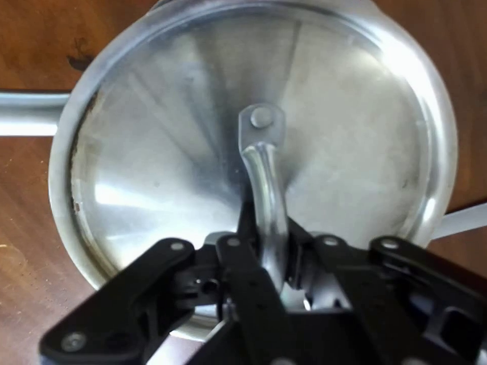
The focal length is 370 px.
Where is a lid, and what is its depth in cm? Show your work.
Pixel: (213, 57)
Opposite edges: (52, 154), (449, 103)
Span in the image = √((449 − 52)² + (154 − 103)²) = 400 px
Actual span ≈ 17.3 cm
Distance = focal length × actual span ÷ span in the image = 370 × 17.3 ÷ 400 = 16.0 cm
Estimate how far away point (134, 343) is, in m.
0.09
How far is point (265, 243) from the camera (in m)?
0.14
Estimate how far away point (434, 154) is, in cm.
16.6
